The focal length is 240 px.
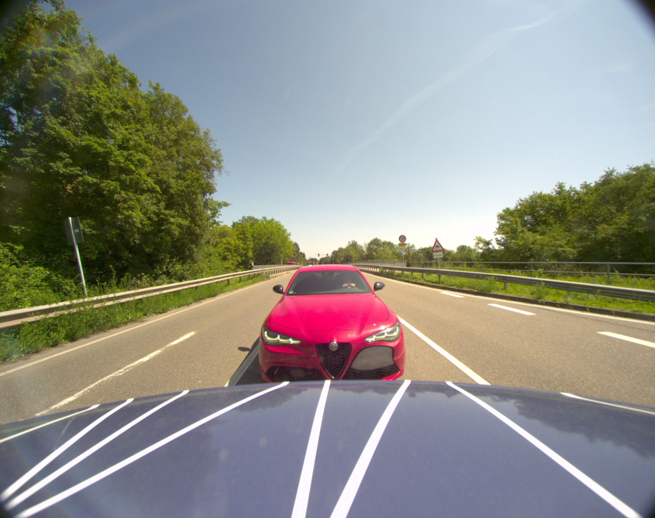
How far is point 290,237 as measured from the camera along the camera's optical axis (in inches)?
2584

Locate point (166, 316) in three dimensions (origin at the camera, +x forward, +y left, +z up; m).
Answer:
(7.66, 5.23, -1.87)

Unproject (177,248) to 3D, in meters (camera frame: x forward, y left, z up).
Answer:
(14.22, 9.00, 0.60)

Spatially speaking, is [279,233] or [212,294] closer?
[212,294]

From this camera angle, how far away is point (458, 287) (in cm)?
1119

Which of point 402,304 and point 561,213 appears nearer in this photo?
point 402,304

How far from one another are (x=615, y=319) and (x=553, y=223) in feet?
80.8

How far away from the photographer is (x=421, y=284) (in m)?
13.8

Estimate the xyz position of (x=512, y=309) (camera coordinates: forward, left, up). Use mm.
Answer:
(7282, -5740, -1577)

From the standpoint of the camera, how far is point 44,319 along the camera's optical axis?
4.75 meters

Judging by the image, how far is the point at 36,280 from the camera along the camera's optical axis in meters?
6.45

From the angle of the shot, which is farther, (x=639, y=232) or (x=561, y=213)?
(x=561, y=213)

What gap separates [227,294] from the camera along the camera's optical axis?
497 inches

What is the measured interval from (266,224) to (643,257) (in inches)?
2460

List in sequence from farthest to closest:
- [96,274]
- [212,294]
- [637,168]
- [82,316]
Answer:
[637,168] → [96,274] → [212,294] → [82,316]

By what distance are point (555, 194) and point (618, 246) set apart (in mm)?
12839

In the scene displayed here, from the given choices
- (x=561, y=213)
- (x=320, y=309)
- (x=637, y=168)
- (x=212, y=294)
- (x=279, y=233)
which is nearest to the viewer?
(x=320, y=309)

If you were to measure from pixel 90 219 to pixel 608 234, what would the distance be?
94.3 feet

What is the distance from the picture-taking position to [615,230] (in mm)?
16043

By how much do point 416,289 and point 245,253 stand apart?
52.8 metres

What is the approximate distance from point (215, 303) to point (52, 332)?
5163mm

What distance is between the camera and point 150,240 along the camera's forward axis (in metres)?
11.6

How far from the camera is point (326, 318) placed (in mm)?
3063
